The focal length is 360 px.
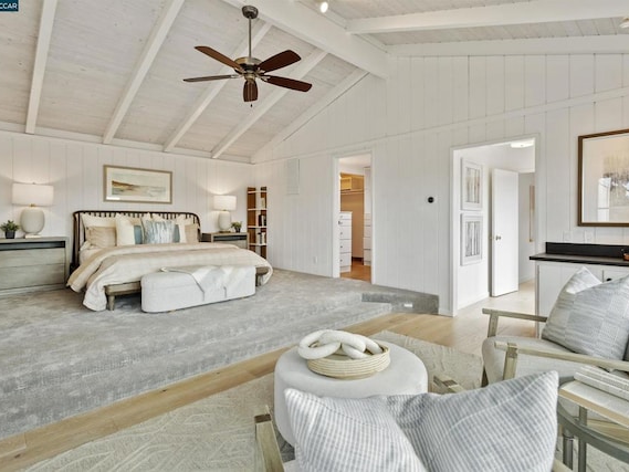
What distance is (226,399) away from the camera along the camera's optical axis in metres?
2.50

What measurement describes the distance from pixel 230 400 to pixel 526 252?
6.71 m

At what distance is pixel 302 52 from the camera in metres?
4.84

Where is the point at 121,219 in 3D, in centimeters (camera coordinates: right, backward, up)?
(-309, -586, 26)

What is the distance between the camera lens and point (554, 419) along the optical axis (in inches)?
27.4

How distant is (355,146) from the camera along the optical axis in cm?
566

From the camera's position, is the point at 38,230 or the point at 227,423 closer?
the point at 227,423

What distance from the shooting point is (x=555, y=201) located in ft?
12.1

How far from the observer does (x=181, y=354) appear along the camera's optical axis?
3101 mm

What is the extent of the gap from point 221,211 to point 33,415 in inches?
214

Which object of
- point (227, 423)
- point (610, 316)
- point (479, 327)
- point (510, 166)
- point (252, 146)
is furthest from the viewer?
point (252, 146)

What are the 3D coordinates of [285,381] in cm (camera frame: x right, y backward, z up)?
(-15, -188, -76)

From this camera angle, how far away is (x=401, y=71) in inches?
197

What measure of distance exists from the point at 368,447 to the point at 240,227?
7.15 meters

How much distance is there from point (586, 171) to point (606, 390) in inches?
117

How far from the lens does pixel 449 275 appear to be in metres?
4.59

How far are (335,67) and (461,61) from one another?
180 cm

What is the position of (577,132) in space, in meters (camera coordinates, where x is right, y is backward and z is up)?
(2.66, -3.54, 1.05)

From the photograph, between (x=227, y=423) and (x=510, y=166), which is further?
(x=510, y=166)

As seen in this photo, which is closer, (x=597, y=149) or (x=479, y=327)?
(x=597, y=149)

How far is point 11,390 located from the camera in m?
2.39

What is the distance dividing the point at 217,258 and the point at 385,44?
3.70m

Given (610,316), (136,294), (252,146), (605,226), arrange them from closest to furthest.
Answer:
(610,316)
(605,226)
(136,294)
(252,146)
